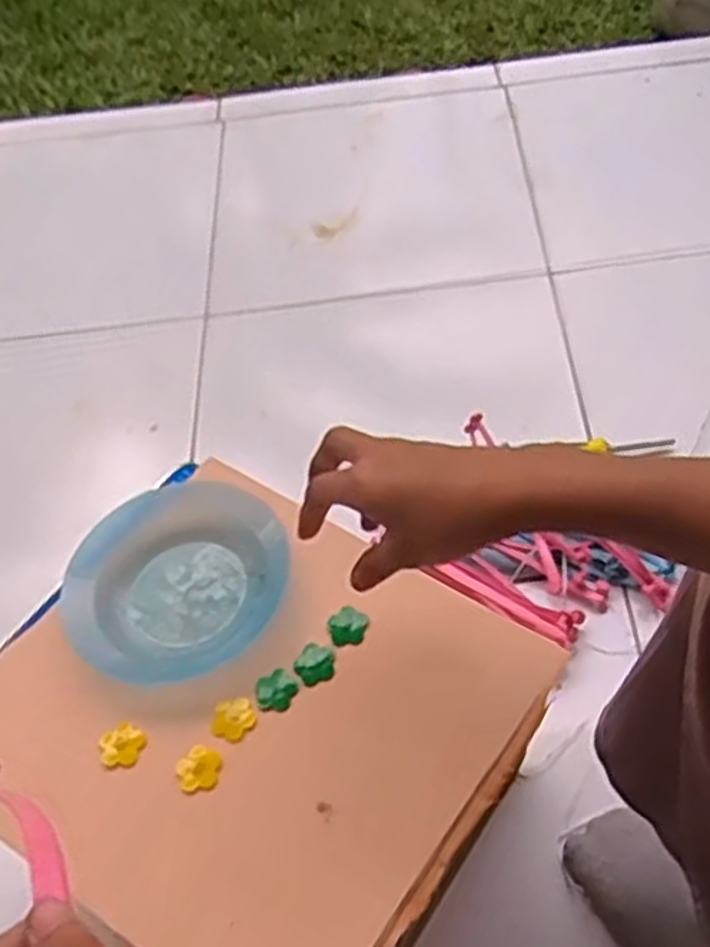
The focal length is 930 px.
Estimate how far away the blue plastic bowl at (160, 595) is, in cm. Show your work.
Edge pixels: (61, 584), (287, 584)
Actual span ≈ 13.3 cm
Span in the image = 287 - 61 = 226 px
Depth = focal length × actual span / span in the image = 930 × 13.3 / 226 = 54.7 cm
